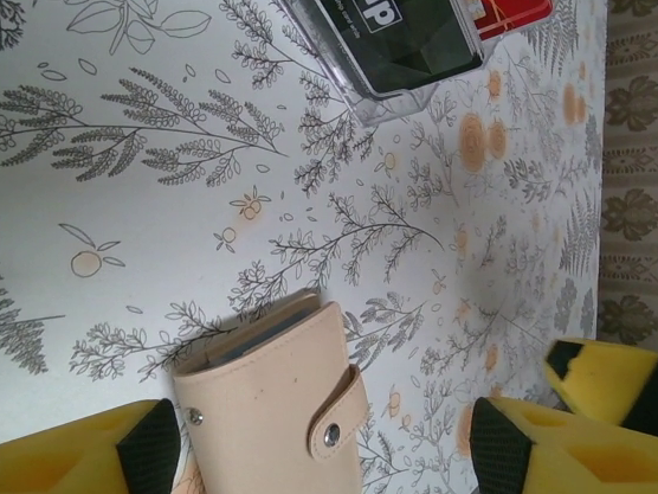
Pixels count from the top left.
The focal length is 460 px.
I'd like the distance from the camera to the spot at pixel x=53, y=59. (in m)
~0.126 m
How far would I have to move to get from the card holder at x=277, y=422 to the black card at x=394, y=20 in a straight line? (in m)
~0.165 m
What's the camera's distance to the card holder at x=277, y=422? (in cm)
~17.5 cm
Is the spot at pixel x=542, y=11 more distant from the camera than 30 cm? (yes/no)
no
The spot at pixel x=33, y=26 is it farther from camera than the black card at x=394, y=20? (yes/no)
no
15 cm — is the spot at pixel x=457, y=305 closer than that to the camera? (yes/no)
no
